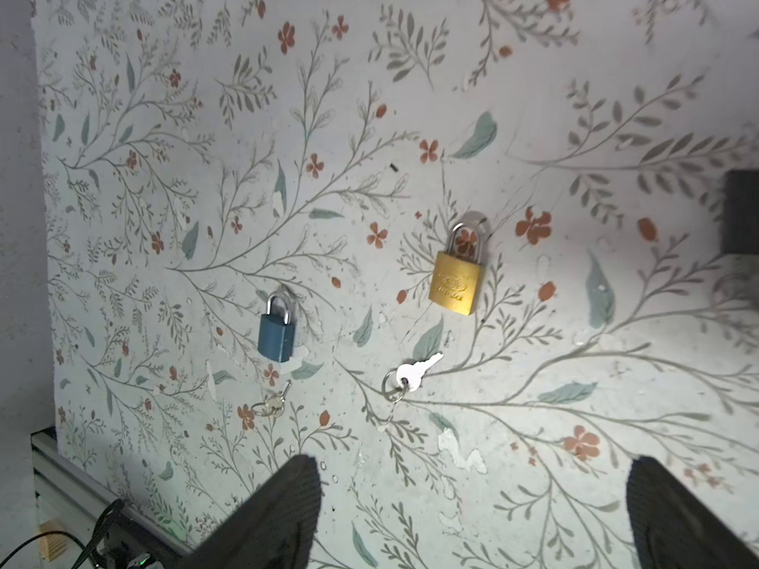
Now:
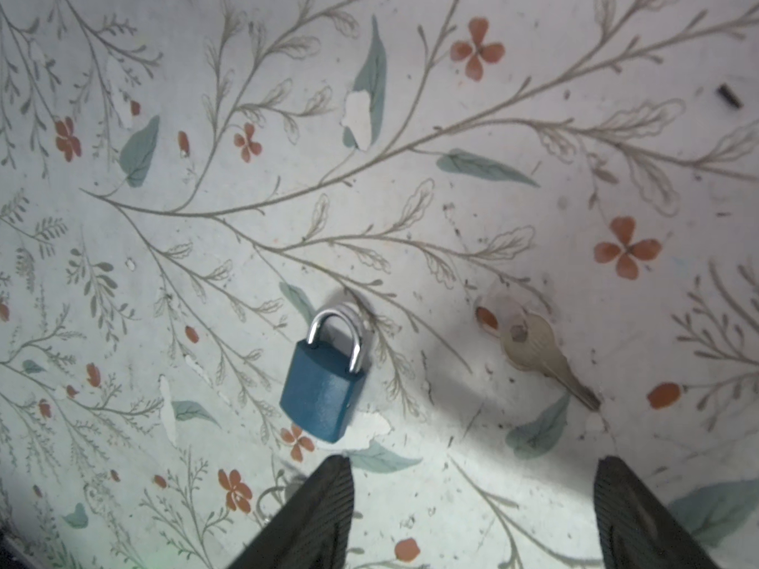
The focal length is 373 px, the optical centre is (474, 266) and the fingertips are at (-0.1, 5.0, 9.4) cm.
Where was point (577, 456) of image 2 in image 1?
[379, 337]
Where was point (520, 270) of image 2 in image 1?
[344, 255]
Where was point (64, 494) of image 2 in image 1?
[159, 459]
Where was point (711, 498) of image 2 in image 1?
[427, 339]
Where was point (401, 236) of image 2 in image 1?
[300, 253]
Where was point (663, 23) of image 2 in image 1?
[370, 145]
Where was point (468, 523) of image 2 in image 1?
[346, 391]
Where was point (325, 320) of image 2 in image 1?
[272, 300]
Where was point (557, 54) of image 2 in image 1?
[341, 162]
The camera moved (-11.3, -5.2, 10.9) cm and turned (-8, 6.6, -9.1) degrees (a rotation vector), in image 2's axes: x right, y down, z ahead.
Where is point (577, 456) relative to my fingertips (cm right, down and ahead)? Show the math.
Match in image 1: (379, 337)
Lens distortion: small
Without the rotation = (379, 337) rotated by (8, -6.6, 9.1) degrees = (327, 266)
Shift in x = 327 - 577 = -250 px
Pixels from centre = 327 - 474 = -147 px
Depth = (focal length * move right - pixels from centre * move ahead) / shift = (373 * (-11.3) - (-147) * 10.9) / (-250) = (-4214.9 - (-1602.3)) / (-250) = -2612.6 / (-250) = 10.5 cm
Right of the camera ≈ 2.9 cm
Down from the camera ≈ 5.0 cm
From the fingertips = (right, down, depth) - fingertips = (2.9, 5.0, 10.5) - (-0.1, 5.0, 9.4) = (3.0, 0.0, 1.1) cm
If I closed now, would that point be between the fingertips? maybe
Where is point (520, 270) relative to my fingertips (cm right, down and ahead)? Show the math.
Match in image 1: (344, 255)
Lens distortion: small
Without the rotation = (344, 255) rotated by (8, -6.6, 9.1) degrees = (299, 175)
Shift in x = 299 - 520 = -221 px
Pixels from centre = 299 - 474 = -175 px
Depth = (focal length * move right - pixels from centre * move ahead) / shift = (373 * (-11.3) - (-175) * 10.9) / (-221) = (-4214.9 - (-1907.5)) / (-221) = -2307.4 / (-221) = 10.4 cm
Right of the camera = (x - centre x) * depth / focal length = (520 - 474) * 10.4 / 373 = 1.3 cm
Down from the camera = (y - centre y) * depth / focal length = (270 - 266) * 10.4 / 373 = 0.1 cm
From the fingertips = (right, down, depth) - fingertips = (1.3, 0.1, 10.4) - (-0.1, 5.0, 9.4) = (1.4, -4.9, 1.0) cm
If I closed now, would that point be between the fingertips? no
